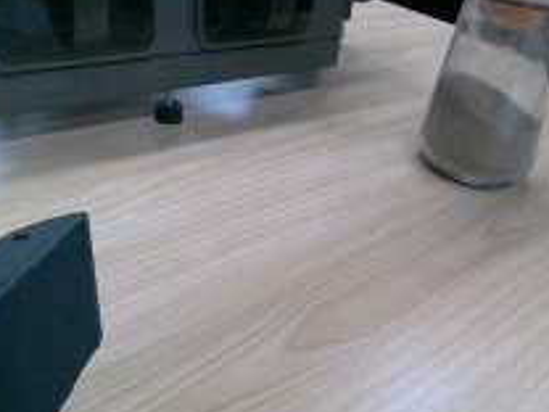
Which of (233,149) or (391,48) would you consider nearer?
(233,149)

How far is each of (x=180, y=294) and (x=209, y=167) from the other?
10.5cm

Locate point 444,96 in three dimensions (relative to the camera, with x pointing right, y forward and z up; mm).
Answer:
(95, 313, 61)

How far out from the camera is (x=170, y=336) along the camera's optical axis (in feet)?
0.66

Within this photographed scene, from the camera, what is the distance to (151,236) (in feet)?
0.83

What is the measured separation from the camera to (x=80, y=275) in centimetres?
9.5

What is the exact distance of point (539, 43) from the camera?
0.922 ft

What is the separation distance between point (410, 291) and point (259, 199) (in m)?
0.09

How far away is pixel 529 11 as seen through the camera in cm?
27.3

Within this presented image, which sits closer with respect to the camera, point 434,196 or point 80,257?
point 80,257

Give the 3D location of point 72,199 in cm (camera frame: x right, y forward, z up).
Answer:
(-9.3, 27.2, 0.3)

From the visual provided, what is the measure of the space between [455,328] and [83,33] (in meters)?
0.22

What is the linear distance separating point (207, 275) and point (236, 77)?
17.4 cm

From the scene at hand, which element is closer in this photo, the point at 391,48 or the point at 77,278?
the point at 77,278

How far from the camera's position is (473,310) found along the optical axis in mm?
229

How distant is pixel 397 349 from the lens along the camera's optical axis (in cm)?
20.7

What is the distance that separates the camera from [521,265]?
0.26m

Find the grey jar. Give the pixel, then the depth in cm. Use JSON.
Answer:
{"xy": [508, 46], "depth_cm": 28.3}
